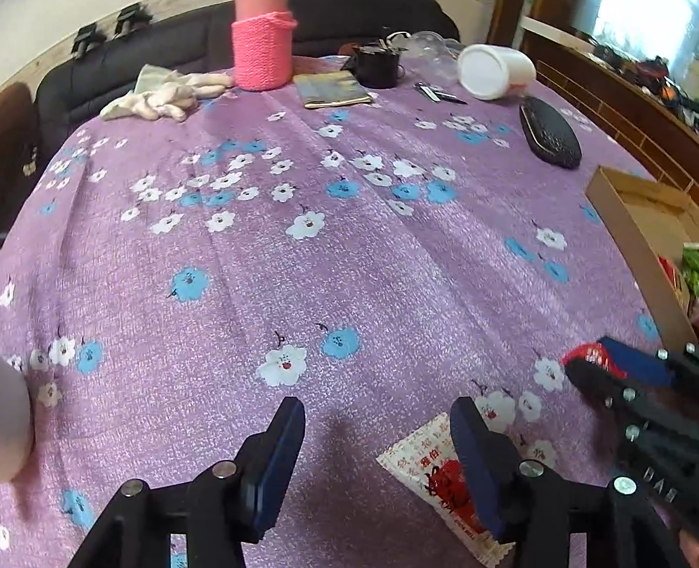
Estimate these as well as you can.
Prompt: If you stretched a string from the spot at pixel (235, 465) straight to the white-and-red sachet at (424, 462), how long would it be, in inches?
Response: About 3.7 inches.

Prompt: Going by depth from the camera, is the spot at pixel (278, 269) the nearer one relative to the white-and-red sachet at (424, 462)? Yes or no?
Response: No.

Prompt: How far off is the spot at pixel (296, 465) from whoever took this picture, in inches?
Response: Somewhere near 5.3 inches.

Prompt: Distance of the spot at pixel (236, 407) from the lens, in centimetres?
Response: The spot at pixel (236, 407) sits about 15.0 centimetres away.

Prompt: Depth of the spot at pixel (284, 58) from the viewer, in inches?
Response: The camera is 14.4 inches from the spot at pixel (284, 58).

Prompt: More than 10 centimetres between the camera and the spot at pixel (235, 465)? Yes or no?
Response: No.

